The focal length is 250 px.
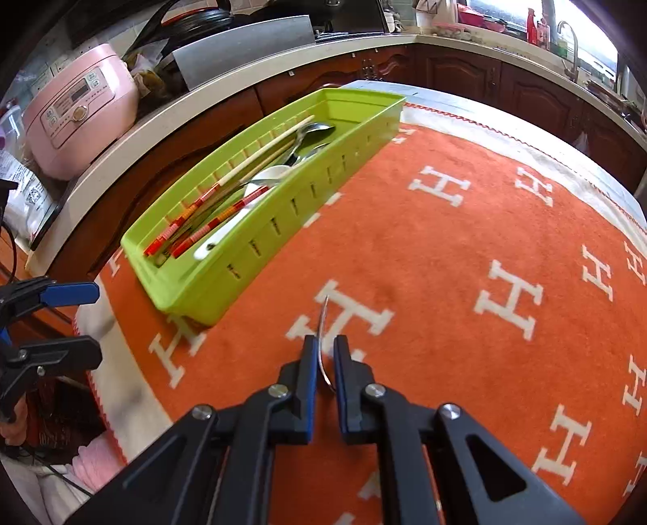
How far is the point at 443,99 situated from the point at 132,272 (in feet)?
1.72

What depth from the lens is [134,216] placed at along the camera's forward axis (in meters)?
0.29

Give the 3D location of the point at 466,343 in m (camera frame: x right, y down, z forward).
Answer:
(0.079, 0.036, 0.119)

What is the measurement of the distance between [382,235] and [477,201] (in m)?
0.09

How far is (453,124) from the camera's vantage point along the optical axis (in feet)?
0.80

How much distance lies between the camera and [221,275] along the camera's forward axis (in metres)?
0.14

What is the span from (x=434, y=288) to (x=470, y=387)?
2.49 inches

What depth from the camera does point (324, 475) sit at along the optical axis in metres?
0.10

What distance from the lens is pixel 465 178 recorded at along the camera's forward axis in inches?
7.37

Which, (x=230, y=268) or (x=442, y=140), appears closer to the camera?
(x=230, y=268)

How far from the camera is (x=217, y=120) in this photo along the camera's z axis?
0.33 m

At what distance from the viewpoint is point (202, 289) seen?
0.418 ft

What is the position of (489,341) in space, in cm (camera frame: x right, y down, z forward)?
(9.4, 3.6, 11.6)

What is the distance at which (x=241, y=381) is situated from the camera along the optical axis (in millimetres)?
130

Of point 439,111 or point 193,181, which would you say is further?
point 439,111

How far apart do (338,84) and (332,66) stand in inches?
2.45

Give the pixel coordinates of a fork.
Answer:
(320, 341)

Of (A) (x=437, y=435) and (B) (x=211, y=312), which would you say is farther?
(B) (x=211, y=312)
